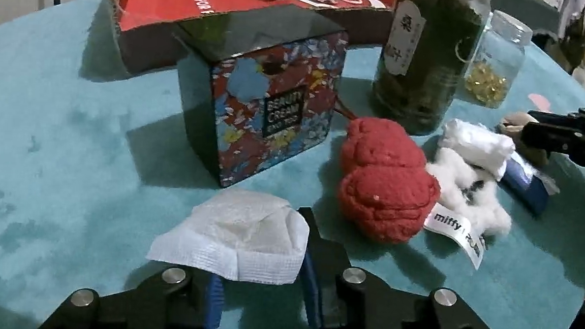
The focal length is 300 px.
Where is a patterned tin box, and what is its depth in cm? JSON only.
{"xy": [269, 106], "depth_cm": 12.5}
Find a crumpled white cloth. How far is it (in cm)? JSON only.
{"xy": [234, 239], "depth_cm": 9.3}
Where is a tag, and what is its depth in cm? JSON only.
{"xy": [454, 226], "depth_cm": 10.1}
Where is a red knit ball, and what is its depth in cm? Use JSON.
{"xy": [382, 190], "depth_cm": 11.0}
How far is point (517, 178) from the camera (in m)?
0.141
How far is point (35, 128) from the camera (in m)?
0.162
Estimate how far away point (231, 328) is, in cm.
9.6
